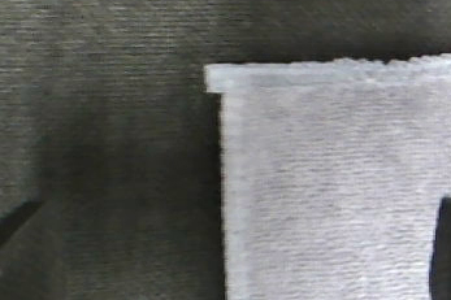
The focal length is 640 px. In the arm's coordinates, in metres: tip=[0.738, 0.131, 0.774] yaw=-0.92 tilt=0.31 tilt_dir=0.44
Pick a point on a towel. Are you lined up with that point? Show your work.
Towel: pixel (346, 151)
Going straight down, the gripper lands at: (234, 200)
Error right in the image ~ 0.027 m
Error up in the image ~ 0.012 m
Image right, in the arm's axes = (cos(yaw), sin(yaw)) = (cos(-0.92), sin(-0.92)) = (0.606, -0.796)
Image up, in the arm's axes = (-sin(yaw), cos(yaw)) = (0.796, 0.606)
Move = error right * image right + error up * image up = 0.027 * (0.606, -0.796) + 0.012 * (0.796, 0.606) = (0.026, -0.014) m
New position = tip + move = (0.738, 0.131) + (0.026, -0.014) = (0.764, 0.117) m
Distance to move = sqrt(0.026**2 + (-0.014)**2) = 0.030 m
Lined up (within 0.02 m)? 0.030 >= 0.02, so no
